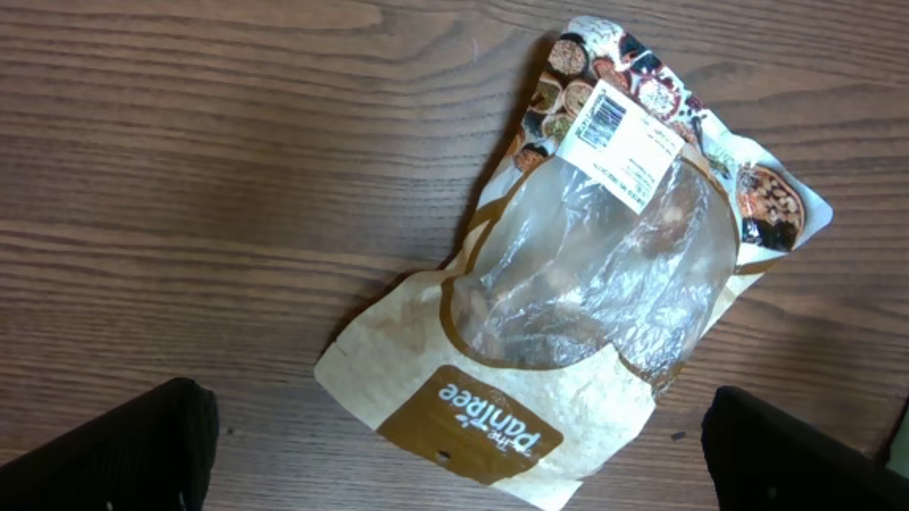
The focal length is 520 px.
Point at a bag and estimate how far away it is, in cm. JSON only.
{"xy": [505, 365], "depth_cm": 22.1}
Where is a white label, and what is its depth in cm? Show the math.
Pixel: (621, 145)
Edges: (578, 116), (662, 176)
Span in pixels = sqrt((662 - 578)**2 + (176 - 116)**2) = 103 px
Real span ~ 4.4 cm
Distance from the camera = focal length * real span / span in pixels = 520 * 4.4 / 103 = 22.2 cm
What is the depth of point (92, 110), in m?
0.243
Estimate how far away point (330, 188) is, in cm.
25.7
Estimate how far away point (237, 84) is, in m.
0.248
